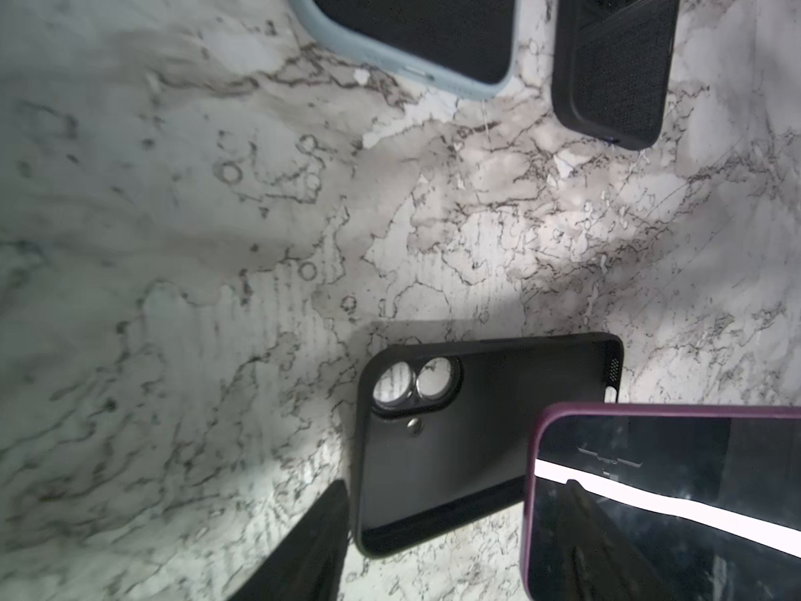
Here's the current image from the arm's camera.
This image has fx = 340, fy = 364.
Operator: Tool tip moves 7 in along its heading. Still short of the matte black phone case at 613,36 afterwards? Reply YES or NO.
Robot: NO
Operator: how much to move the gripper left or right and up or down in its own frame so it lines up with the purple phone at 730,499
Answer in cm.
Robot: right by 10.2 / down by 2.4
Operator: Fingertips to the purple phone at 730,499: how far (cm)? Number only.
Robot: 10.6
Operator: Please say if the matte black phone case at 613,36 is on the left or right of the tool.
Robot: right
